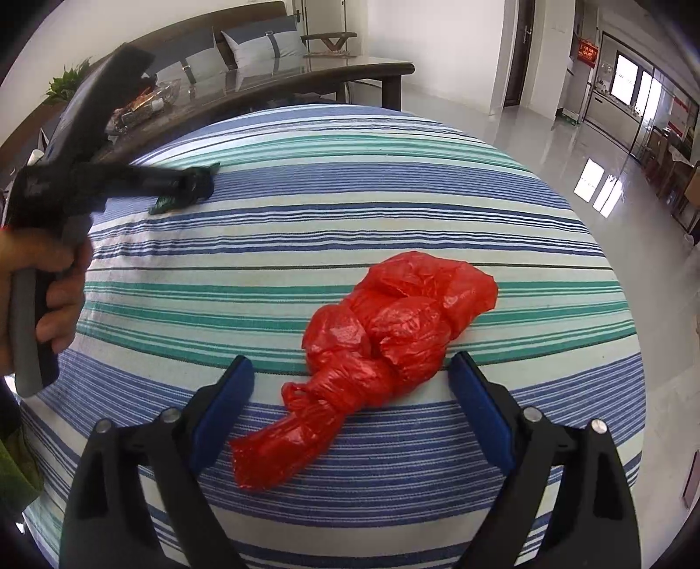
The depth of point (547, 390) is 0.103m.
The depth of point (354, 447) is 0.096m.
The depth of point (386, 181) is 0.205m.
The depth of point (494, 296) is 0.111m.
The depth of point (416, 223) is 0.173m.
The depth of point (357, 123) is 0.291m.
